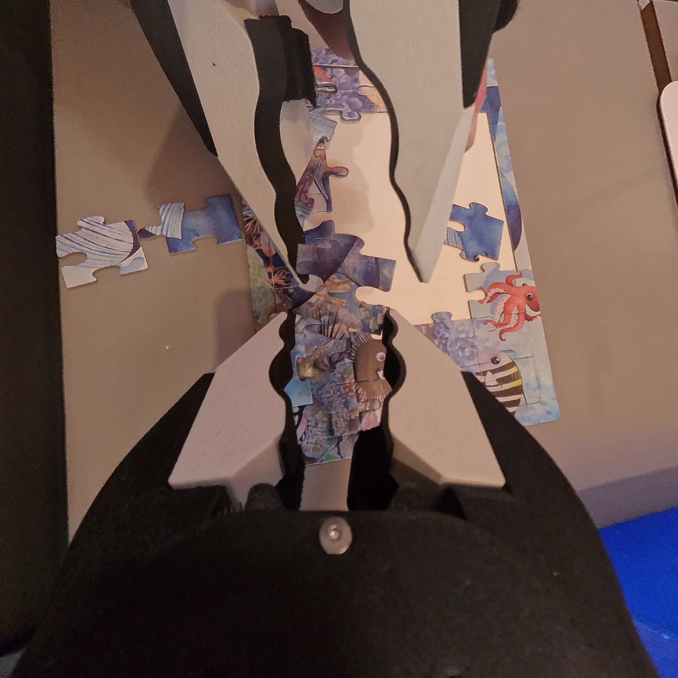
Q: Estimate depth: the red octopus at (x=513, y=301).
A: 22.0 centimetres.
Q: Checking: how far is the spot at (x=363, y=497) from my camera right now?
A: 17.8 centimetres.
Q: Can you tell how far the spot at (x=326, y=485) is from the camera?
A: 18.5 centimetres.
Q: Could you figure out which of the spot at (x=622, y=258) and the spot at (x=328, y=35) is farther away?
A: The spot at (x=622, y=258).
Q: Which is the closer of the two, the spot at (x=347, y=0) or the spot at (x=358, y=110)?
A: The spot at (x=347, y=0).
